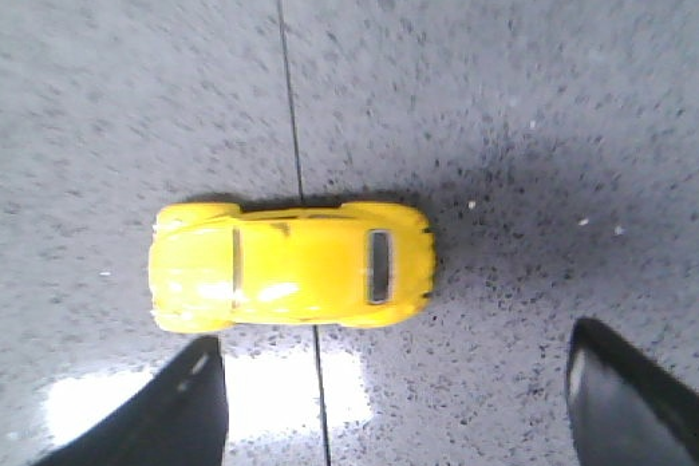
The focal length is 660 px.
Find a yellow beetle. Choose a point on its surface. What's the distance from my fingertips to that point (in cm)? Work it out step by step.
Where the fingertips would meet: pixel (409, 378), depth ≈ 11.7 cm
Yellow beetle: pixel (352, 265), depth ≈ 22.6 cm
Ahead = object depth - fingertip depth = 22.6 - 11.7 = 10.9 cm
Right of the fingertips ≈ -1.7 cm
Down from the fingertips ≈ -0.8 cm
Distance = sqrt(ahead^2 + right^2 + down^2) = sqrt(10.9^2 + (-1.7)^2 + (-0.8)^2) = 11.1 cm
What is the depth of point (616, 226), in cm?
26.4
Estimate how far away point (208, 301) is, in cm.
22.5
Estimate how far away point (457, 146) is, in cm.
26.5
